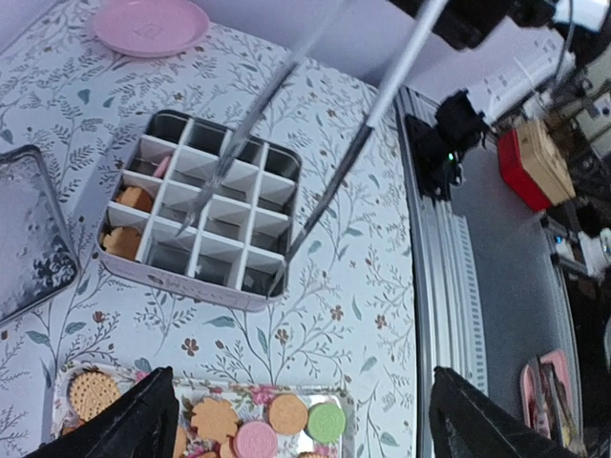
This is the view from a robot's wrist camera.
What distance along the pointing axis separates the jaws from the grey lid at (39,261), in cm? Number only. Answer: 14.4
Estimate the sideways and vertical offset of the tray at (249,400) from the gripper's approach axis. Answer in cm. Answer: 5.2 left, 18.6 down
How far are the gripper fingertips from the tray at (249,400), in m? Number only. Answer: 0.227
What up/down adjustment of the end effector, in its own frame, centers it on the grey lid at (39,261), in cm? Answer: 5.2 down
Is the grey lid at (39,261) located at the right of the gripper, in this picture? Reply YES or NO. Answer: NO
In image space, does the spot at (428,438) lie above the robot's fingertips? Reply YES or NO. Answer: NO
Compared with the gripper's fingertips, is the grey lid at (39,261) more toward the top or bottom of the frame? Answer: top
